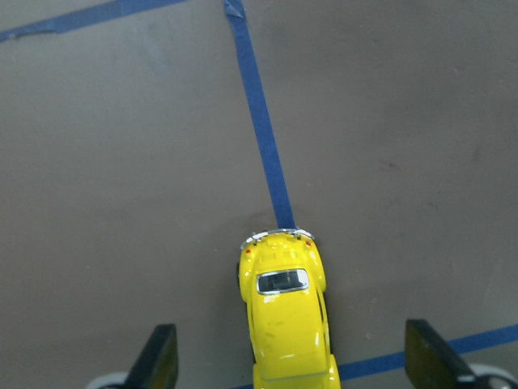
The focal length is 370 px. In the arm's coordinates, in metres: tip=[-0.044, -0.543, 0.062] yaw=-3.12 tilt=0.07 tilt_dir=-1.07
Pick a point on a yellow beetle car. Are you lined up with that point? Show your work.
Yellow beetle car: at (281, 277)
Spot straight below the gripper: (287, 312)
Error right in the picture ≈ -0.003 m
Error up in the picture ≈ 0.016 m
Picture right, in the arm's axes = (cos(yaw), sin(yaw)) = (cos(-3.12), sin(-3.12)) = (-1.000, -0.022)
Picture up, in the arm's axes = (-sin(yaw), cos(yaw)) = (0.022, -1.000)
Move = error right · picture right + error up · picture up = -0.003 · (-1.000, -0.022) + 0.016 · (0.022, -1.000) = (0.003, -0.016) m
Target = tip + move = (-0.044, -0.543) + (0.003, -0.016) = (-0.041, -0.559) m
Distance to move = √(0.003² + (-0.016)²) = 0.016 m
Lined up (within 0.02 m)? 0.016 < 0.02, so yes
